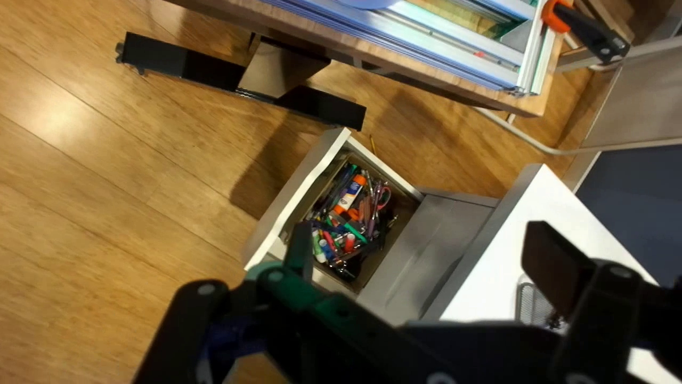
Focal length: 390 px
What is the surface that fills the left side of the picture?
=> A wooden floor
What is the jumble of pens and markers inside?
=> An open drawer
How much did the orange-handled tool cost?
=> Can't tell from the photo
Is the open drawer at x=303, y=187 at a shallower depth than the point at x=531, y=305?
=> No
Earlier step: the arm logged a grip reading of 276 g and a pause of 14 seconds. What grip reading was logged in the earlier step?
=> 276 g
